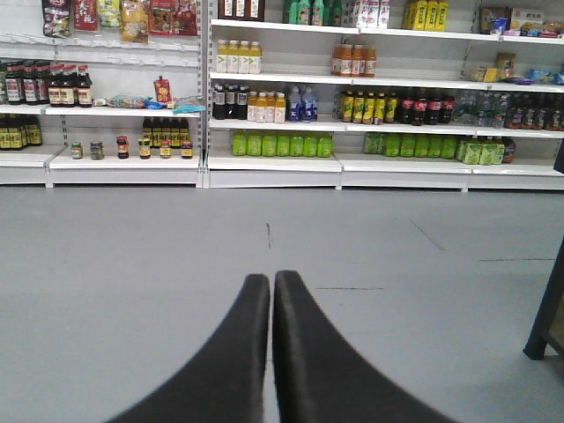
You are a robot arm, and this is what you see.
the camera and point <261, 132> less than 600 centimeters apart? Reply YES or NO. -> YES
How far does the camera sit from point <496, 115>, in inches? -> I'd say 114.9 inches.
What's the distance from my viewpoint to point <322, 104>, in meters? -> Approximately 3.016 meters.
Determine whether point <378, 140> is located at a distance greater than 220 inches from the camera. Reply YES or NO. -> NO
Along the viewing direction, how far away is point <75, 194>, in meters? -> Depth: 2.513 meters.
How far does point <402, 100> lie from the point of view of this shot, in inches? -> Looks like 113.3 inches.
